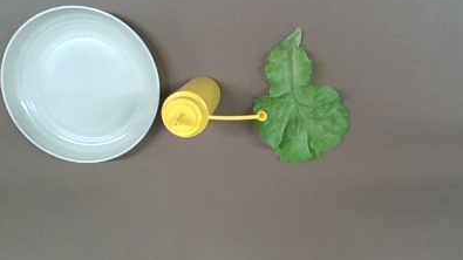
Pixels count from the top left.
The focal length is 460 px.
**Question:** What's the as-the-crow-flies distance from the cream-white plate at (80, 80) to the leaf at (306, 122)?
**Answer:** Approx. 11.7 inches

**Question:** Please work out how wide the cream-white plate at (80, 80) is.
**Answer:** Approx. 7.7 inches

